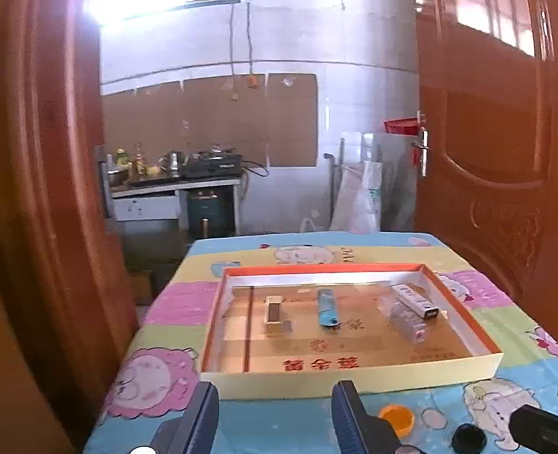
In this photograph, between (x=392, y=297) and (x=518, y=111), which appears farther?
(x=518, y=111)

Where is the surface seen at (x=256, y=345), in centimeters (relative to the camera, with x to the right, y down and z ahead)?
(-2.4, 12.5, 34.4)

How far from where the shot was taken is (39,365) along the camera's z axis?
10.23 inches

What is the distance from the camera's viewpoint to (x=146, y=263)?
6.849 ft

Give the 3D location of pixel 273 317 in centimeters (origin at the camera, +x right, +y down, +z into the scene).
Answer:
(-0.6, 10.0, 36.5)

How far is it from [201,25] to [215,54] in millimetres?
261

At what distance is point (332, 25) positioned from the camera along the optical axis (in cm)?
206.7

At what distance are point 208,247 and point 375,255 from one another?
0.33 meters

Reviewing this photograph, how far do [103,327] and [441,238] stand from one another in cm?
107.2

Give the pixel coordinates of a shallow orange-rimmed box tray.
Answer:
[353,377]

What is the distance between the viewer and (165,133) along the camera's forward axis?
86.50 inches

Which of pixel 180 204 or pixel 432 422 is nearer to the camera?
pixel 432 422

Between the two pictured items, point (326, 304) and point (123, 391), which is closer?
point (123, 391)

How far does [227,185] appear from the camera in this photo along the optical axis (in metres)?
1.89

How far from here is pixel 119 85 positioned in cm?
207.2

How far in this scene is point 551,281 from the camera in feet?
1.87

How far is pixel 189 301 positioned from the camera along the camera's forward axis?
45.0 cm

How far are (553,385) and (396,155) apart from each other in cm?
210.4
